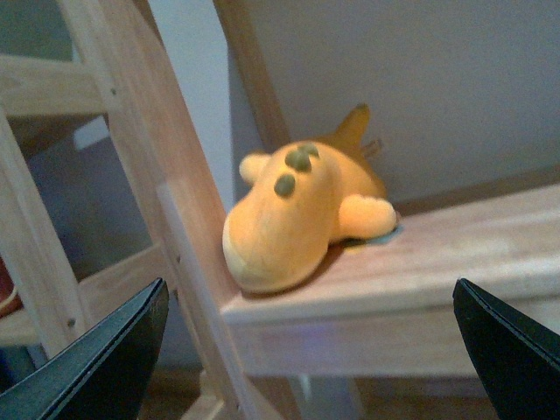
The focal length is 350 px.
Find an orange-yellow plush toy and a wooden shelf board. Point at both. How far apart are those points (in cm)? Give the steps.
Orange-yellow plush toy: pixel (297, 214), depth ≈ 29.4 cm
Wooden shelf board: pixel (472, 254), depth ≈ 27.4 cm
Gap in the image plane ≈ 14.1 cm
Depth gap = 29.4 - 27.4 = 2.0 cm
Total distance = sqrt(gap in the image plane^2 + depth gap^2) = sqrt(14.1^2 + 2.0^2) = 14.2 cm
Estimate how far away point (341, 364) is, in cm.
30.1
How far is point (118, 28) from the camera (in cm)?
29.9
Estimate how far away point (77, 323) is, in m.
0.472
